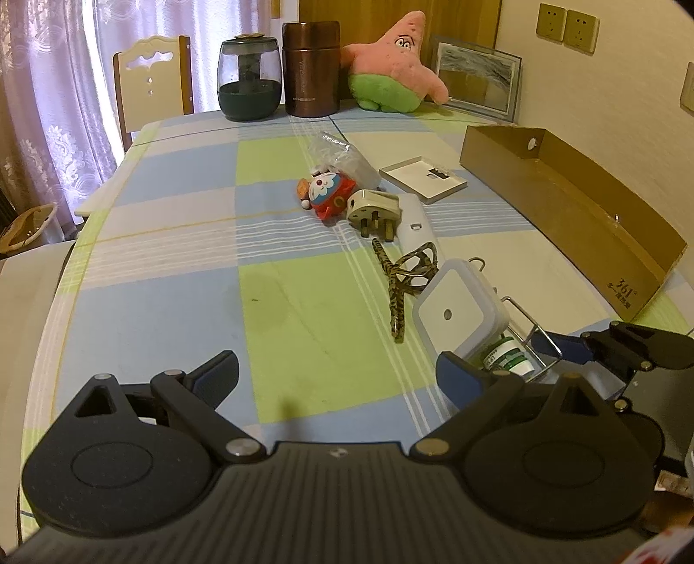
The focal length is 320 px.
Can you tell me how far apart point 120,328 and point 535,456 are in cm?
28.0

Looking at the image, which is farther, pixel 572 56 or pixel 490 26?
pixel 490 26

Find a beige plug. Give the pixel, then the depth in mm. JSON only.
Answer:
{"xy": [372, 208], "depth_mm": 296}

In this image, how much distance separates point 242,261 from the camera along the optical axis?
28.4 centimetres

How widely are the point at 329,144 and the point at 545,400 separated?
0.995 feet

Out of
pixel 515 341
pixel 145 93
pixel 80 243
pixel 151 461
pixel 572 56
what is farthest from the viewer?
pixel 145 93

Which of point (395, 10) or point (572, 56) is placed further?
point (395, 10)

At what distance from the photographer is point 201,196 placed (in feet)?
1.170

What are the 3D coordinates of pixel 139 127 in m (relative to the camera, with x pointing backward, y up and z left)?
(-1.036, 0.604, 0.806)

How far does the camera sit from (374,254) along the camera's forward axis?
0.983 feet

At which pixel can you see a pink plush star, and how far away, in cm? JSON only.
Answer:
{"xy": [399, 65], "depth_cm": 50.0}

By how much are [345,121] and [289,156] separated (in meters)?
0.176

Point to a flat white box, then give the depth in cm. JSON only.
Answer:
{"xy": [423, 178], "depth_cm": 40.2}

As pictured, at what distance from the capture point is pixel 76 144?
109.8 cm

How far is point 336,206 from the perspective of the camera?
1.036 ft

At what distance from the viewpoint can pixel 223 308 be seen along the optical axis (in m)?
0.246

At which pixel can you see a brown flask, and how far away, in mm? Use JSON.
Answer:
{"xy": [310, 70], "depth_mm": 498}

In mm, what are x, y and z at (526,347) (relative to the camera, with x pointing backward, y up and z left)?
(-221, -57, -149)

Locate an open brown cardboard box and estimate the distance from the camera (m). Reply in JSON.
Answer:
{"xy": [564, 203], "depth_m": 0.288}

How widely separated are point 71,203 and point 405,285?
1.850m

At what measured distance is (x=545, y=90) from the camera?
51.5 centimetres

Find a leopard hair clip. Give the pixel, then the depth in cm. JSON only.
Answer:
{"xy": [403, 277], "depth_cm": 27.9}

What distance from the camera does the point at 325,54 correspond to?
486 millimetres
